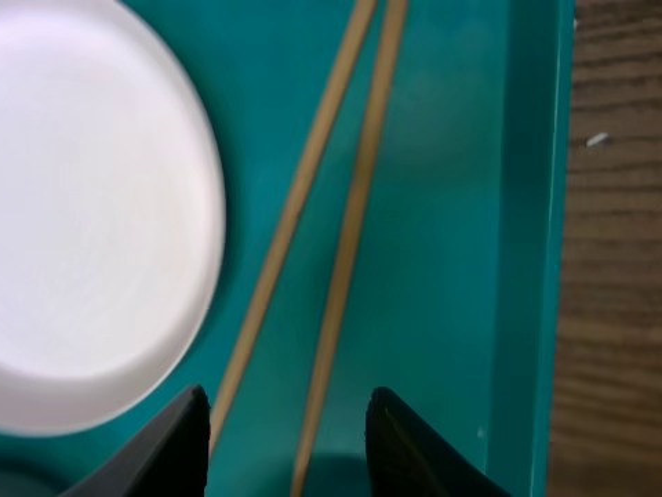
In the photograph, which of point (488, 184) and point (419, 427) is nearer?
point (419, 427)

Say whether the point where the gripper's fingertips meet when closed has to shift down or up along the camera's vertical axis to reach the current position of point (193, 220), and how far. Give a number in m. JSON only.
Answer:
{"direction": "up", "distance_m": 0.045}

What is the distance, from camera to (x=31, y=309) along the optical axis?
0.606 feet

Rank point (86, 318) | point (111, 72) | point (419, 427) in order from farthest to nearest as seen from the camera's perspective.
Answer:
1. point (86, 318)
2. point (111, 72)
3. point (419, 427)

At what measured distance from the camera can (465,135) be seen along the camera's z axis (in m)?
0.165

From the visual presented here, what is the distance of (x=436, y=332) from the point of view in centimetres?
17.5

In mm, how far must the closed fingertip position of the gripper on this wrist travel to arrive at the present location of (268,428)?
101

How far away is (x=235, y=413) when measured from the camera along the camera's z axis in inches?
7.29

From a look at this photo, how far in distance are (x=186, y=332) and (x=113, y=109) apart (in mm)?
91

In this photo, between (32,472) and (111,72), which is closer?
(111,72)

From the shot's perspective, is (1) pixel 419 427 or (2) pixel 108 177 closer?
(1) pixel 419 427

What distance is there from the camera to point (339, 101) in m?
0.167

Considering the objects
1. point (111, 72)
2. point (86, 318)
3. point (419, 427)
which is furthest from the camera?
point (86, 318)

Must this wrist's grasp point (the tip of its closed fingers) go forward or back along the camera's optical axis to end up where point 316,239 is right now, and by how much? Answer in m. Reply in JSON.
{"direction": "forward", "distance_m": 0.080}

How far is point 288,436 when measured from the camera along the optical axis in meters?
0.184

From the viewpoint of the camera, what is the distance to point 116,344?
0.180 metres

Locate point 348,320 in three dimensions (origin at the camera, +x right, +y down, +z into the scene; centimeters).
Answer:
(0.6, 2.8, 17.7)

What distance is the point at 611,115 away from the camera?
0.541ft

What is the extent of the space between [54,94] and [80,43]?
24 millimetres

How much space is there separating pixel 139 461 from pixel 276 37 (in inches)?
5.98

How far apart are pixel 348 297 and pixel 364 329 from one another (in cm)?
1.4

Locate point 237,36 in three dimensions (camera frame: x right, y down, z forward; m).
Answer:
(-0.035, -0.081, 0.167)

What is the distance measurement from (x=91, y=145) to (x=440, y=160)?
0.448 feet

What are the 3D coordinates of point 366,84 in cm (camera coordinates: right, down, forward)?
(1.3, -6.0, 16.5)

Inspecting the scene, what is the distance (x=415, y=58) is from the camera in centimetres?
16.3

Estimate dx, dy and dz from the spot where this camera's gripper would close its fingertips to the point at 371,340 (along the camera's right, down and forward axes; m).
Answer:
(0.025, 0.001, 0.083)

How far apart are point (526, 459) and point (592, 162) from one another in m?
0.108
